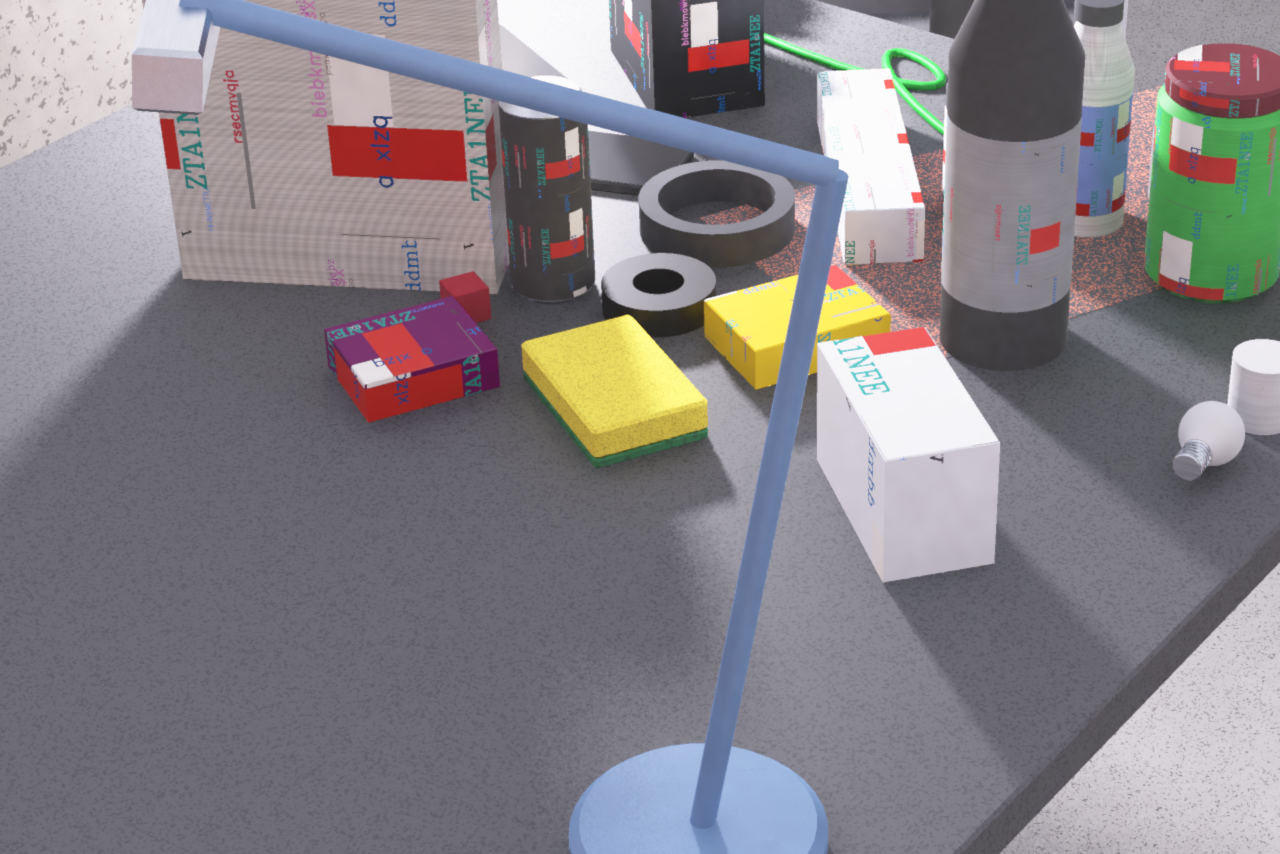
Prompt: Tell me the distance between the camera and the spot at pixel [564, 165]. Answer in m. No need to be exact. Number only.
Response: 1.6

Prompt: Given the spot at pixel [895, 520] and the can near [547, 202], return the one closer to the camera.
Response: spot at pixel [895, 520]

Prompt: Not the pixel distance, the real one: how far is the spot at pixel [43, 441] from the can near [547, 202] in m? No need to be exact. Number only.
Response: 0.3

Prompt: How far into the scene is the box near [412, 358], counting from the camera in m? No need to be exact. Number only.
Response: 1.5

Prompt: Distance of the spot at pixel [580, 190] from the lens in m? No need to be exact. Number only.
Response: 1.6

Prompt: What depth would a depth sensor at the camera report for the spot at pixel [43, 441] in m? No need to be exact. Number only.
Response: 1.5

Prompt: Determine whether the spot at pixel [769, 429] is positioned at a distance of less than 1.4 m from the camera. Return a boolean.
Response: True

